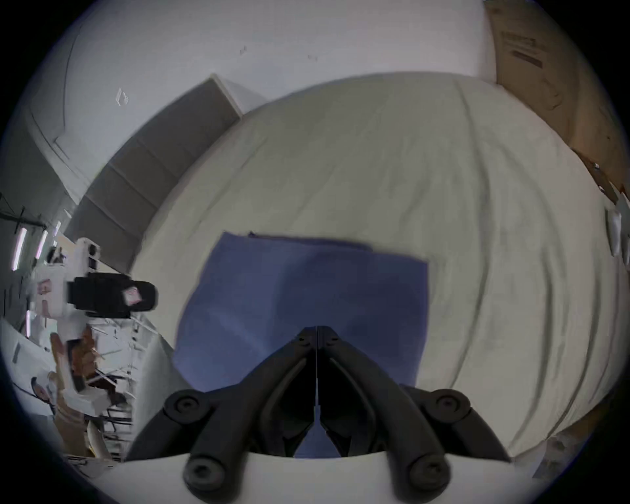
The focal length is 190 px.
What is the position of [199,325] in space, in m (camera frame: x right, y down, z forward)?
(-0.156, 0.099, 0.207)

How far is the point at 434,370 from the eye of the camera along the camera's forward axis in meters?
0.107

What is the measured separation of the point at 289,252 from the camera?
8.12 inches

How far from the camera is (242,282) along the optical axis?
21.4 cm

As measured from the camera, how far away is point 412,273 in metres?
0.148

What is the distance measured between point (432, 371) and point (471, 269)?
95 mm

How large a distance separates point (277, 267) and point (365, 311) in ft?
0.346

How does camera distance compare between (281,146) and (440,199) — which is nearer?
(440,199)

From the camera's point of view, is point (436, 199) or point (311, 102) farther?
point (311, 102)

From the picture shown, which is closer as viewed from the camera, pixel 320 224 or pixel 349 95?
pixel 320 224

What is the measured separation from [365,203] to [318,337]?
0.535ft

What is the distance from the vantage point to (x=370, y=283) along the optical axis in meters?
0.158

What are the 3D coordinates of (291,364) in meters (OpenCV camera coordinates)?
(-0.010, 0.047, 0.069)

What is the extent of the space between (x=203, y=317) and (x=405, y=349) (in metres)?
0.237

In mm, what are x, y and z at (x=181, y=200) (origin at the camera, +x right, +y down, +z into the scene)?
(-412, -159, 470)

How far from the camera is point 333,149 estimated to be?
11.29 inches

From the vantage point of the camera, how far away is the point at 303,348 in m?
0.082

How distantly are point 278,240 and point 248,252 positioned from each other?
1.78 inches

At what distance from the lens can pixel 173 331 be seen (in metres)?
0.223

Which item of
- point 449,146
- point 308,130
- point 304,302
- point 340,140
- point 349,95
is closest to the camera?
point 304,302

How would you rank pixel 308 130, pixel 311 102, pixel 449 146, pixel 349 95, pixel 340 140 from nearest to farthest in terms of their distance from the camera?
pixel 449 146
pixel 340 140
pixel 308 130
pixel 349 95
pixel 311 102

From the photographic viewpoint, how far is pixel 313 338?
0.093 metres

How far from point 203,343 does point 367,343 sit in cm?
19.6
